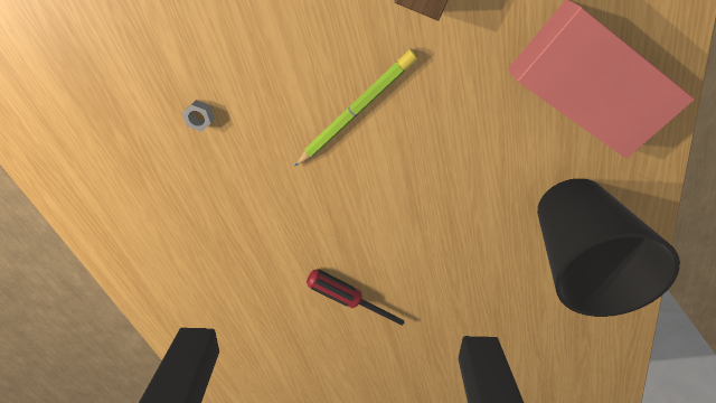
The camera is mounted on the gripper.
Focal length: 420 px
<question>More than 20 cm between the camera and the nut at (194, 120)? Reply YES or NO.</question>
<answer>YES</answer>
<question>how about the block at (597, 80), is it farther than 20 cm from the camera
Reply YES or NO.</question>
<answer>YES</answer>
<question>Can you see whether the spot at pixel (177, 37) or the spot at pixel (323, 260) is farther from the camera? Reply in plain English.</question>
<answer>Between the spot at pixel (177, 37) and the spot at pixel (323, 260), the object deeper in the scene is the spot at pixel (323, 260).</answer>
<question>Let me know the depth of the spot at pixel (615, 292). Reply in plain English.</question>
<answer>The spot at pixel (615, 292) is at a depth of 31.9 cm.</answer>
